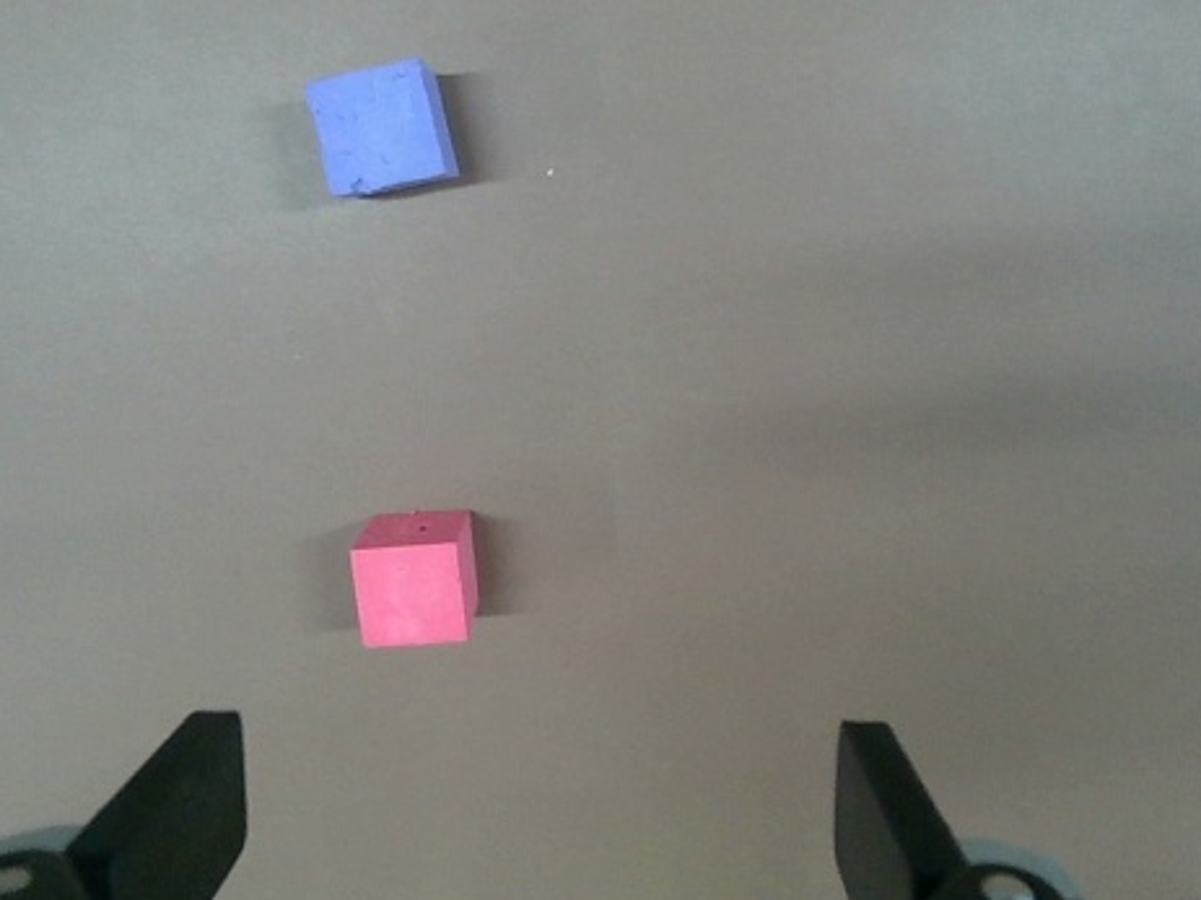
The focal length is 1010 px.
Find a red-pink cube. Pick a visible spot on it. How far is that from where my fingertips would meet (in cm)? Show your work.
Where the fingertips would meet: pixel (541, 777), depth ≈ 16.4 cm
Red-pink cube: pixel (411, 582), depth ≈ 56.2 cm
Forward = object depth - fingertip depth = 56.2 - 16.4 = 39.8 cm
Right of the fingertips ≈ -9.8 cm
Down from the fingertips ≈ 4.1 cm
Straight-line distance = √(forward² + right² + down²) = √(39.8² + (-9.8)² + 4.1²) = 41.2 cm
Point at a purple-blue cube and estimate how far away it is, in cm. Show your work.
Location: (385, 125)
Edges: (320, 143), (447, 116)
Apparent size = √((447 - 320)² + (143 - 116)²) = 130 px
Actual size ≈ 6.7 cm
Distance from the camera = focal length · actual size / apparent size = 1010 · 6.7 / 130 = 52.1 cm
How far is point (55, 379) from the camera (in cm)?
59.4
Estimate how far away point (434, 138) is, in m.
0.515
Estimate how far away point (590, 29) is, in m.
0.562
